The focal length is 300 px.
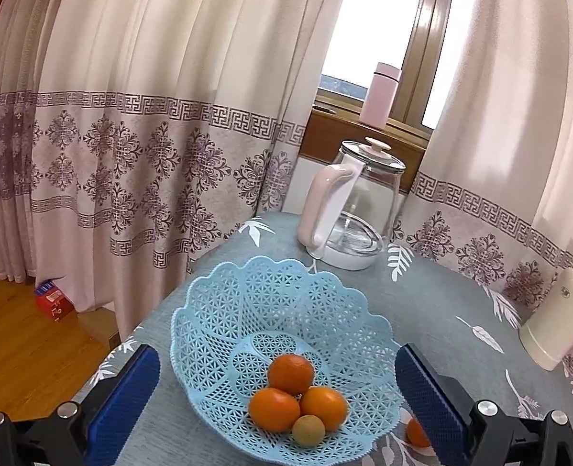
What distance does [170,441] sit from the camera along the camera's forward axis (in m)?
0.166

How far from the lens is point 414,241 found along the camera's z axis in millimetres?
618

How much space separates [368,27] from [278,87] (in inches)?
14.89

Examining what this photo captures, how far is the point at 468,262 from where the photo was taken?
0.624m

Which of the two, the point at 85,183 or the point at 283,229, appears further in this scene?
the point at 85,183

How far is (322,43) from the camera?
0.556m

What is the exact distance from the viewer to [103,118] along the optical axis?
2.359 ft

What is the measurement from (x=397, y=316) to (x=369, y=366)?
0.483 feet

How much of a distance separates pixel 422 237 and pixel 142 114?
725 millimetres

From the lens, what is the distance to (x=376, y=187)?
447 mm

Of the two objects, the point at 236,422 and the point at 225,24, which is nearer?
the point at 236,422

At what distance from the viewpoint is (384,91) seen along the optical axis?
59.7 centimetres

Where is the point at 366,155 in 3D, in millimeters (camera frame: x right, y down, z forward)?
(119, -117, 421)

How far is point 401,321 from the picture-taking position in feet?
1.271

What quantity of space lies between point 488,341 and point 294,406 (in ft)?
1.293

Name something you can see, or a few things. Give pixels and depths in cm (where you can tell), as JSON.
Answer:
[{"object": "pink bottle", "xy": [381, 93], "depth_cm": 60.1}, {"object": "small tan fruit", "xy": [308, 431], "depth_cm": 18.2}, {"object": "cream thermos", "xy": [565, 316]}, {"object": "glass kettle", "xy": [350, 205]}, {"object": "light blue lattice basket", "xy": [230, 296], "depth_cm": 28.9}]

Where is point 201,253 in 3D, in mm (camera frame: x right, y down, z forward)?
(-223, 51, 751)

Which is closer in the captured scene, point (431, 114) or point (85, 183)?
point (431, 114)
